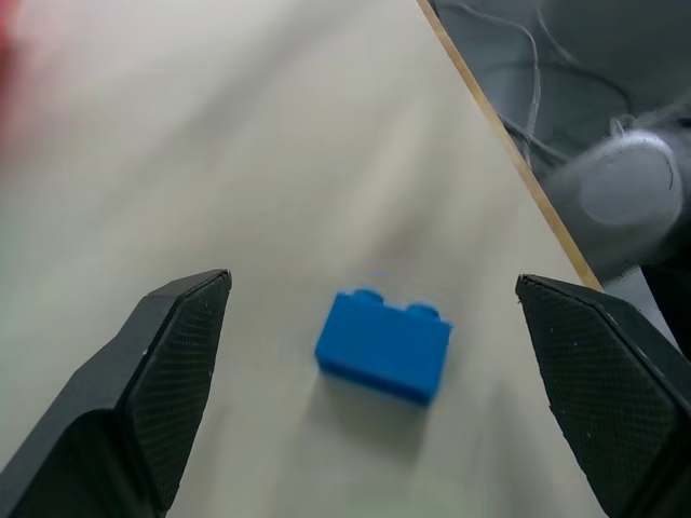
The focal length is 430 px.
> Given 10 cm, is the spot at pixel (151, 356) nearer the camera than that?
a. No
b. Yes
b.
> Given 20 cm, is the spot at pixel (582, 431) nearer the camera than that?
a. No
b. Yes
b.
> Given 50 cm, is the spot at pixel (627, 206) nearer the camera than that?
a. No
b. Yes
b.
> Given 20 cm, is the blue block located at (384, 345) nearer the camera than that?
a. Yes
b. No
a.
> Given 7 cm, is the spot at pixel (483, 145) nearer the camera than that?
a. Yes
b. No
b.
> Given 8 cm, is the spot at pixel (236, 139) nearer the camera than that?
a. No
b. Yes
a.
